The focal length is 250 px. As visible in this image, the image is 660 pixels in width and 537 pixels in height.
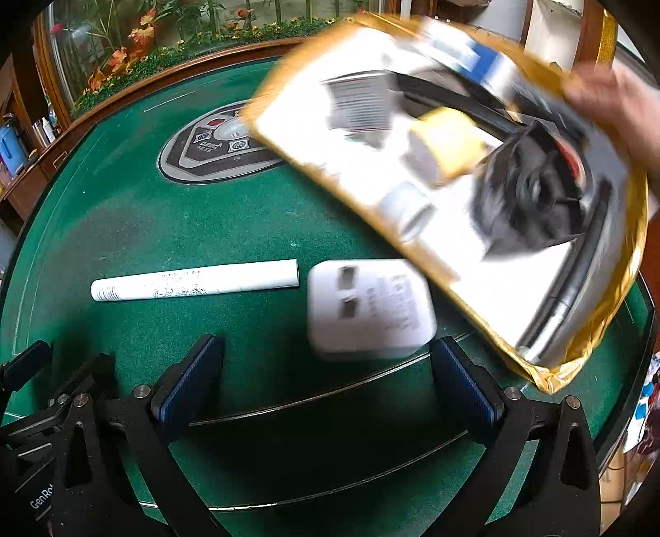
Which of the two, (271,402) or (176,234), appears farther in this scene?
(176,234)

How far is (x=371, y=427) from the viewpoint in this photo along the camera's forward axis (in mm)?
87

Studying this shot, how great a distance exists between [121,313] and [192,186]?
104 millimetres

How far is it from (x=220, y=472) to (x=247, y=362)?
0.173ft

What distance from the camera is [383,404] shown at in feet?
0.30

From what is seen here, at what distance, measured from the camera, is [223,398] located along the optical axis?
0.09 metres

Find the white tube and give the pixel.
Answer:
(194, 281)

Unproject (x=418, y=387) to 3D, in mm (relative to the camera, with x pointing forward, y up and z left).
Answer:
(94, -50, -39)

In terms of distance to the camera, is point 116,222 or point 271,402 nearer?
point 271,402

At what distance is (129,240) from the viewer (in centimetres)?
13.5

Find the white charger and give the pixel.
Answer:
(371, 310)

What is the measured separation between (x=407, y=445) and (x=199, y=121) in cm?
34.8

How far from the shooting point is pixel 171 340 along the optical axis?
0.10m

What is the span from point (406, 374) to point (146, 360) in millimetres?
123

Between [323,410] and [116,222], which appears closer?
[323,410]

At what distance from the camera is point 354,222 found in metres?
0.14

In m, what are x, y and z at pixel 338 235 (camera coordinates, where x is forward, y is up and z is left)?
(0.136, 0.019, -0.006)

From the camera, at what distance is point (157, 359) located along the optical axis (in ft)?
0.32

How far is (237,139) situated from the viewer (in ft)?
0.65
